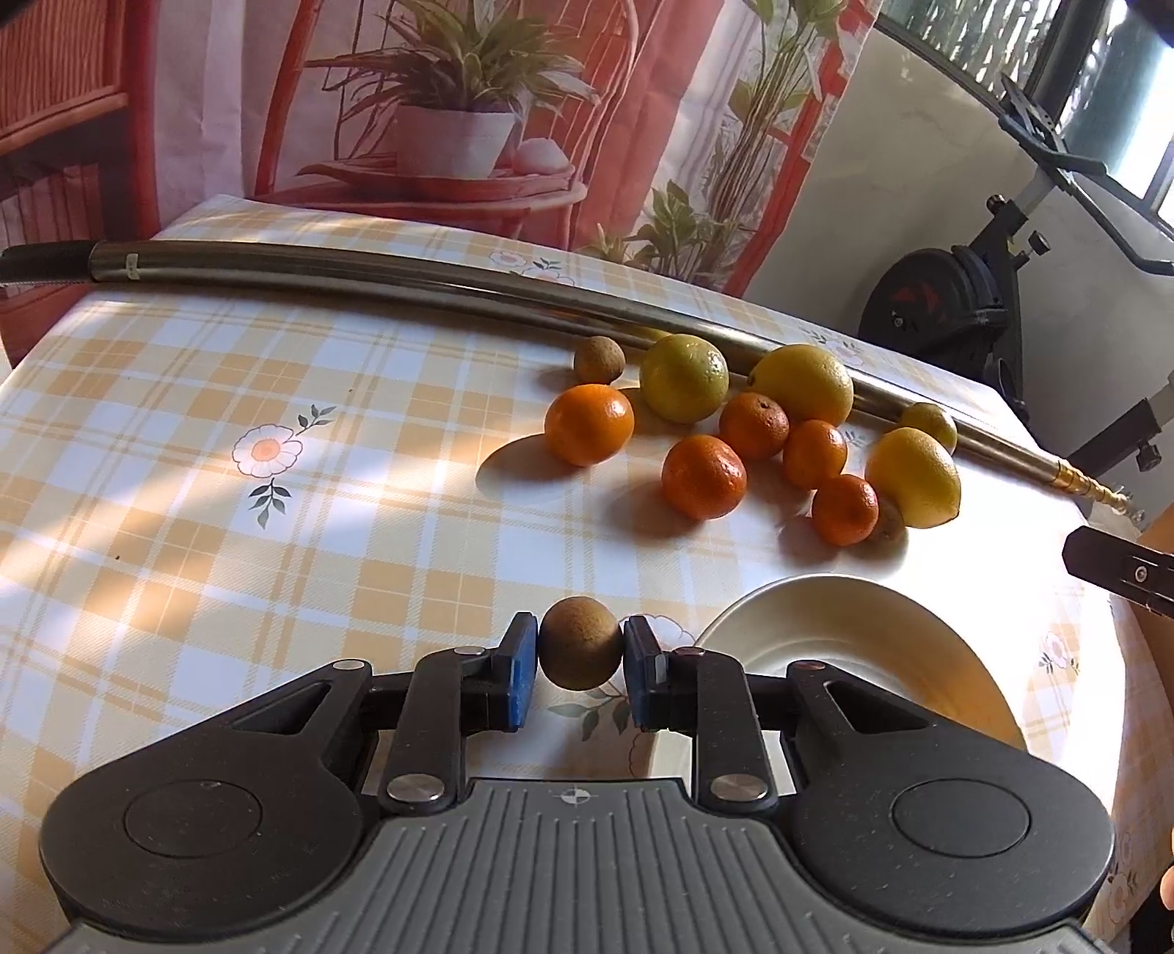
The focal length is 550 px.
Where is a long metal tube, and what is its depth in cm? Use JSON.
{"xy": [430, 282], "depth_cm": 28.6}
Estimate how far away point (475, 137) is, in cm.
50.3
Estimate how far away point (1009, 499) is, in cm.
36.4
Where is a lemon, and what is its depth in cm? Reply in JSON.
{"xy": [910, 468], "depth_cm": 26.1}
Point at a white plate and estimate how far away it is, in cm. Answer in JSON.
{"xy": [853, 624], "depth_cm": 20.9}
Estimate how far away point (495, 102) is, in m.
0.478
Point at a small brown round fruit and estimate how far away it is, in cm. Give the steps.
Location: (580, 641)
Edge pixels: (564, 599), (593, 687)
Size in the image = √((593 - 564)² + (687 - 599)²) = 93 px
Actual size ≈ 2.5 cm
Depth = focal length · actual size / size in the image = 550 · 2.5 / 93 = 14.8 cm
